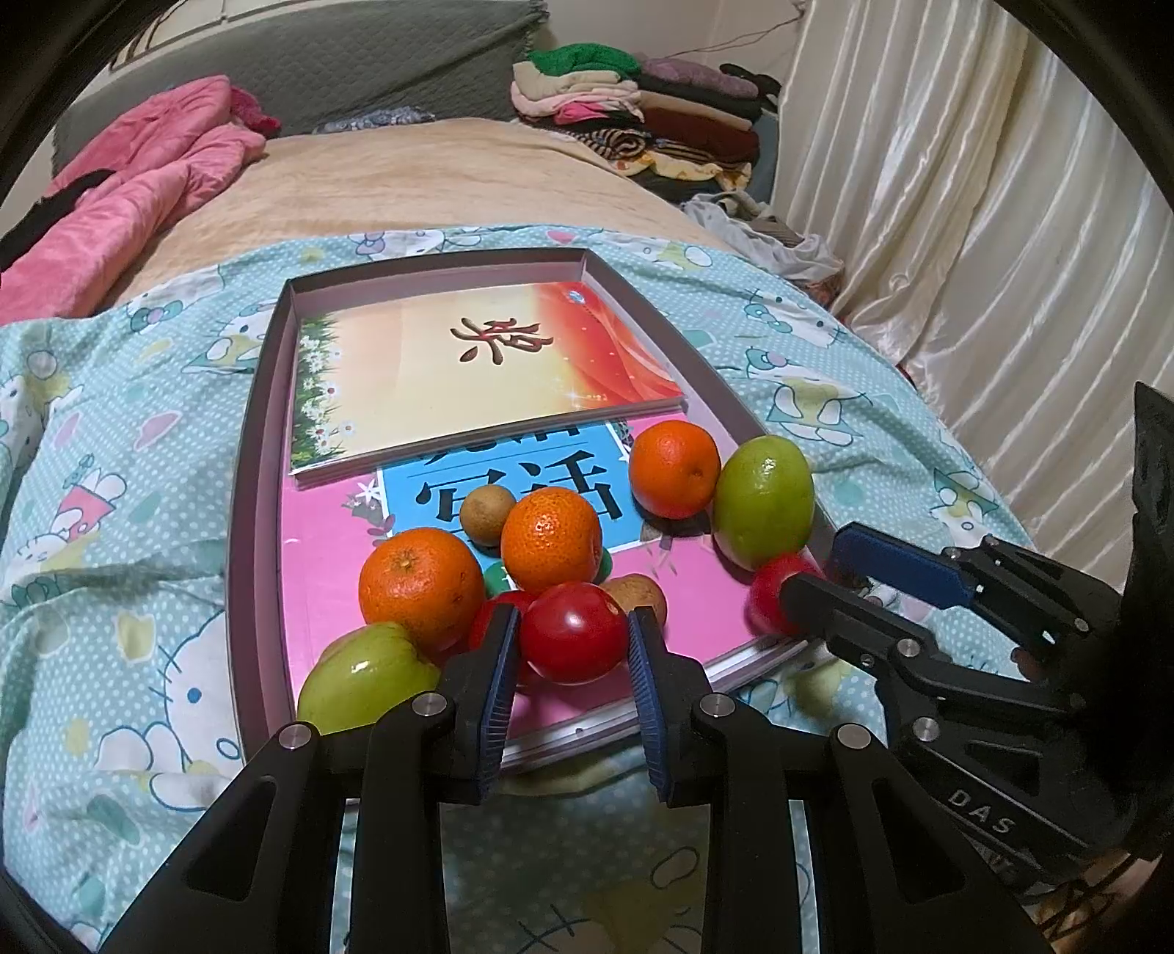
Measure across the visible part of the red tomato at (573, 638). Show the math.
True size ~ 2.6 cm
Opposite edges: (573, 583), (573, 685)
Apparent size = 685 - 583 = 102 px
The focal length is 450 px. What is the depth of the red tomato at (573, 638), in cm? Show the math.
Depth = focal length * true size / apparent size = 450 * 2.6 / 102 = 11.5 cm
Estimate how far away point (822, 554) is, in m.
0.173
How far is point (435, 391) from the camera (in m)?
0.208
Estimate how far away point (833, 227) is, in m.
1.195
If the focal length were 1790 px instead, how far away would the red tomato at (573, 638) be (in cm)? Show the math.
Depth = focal length * true size / apparent size = 1790 * 2.6 / 102 = 45.6 cm
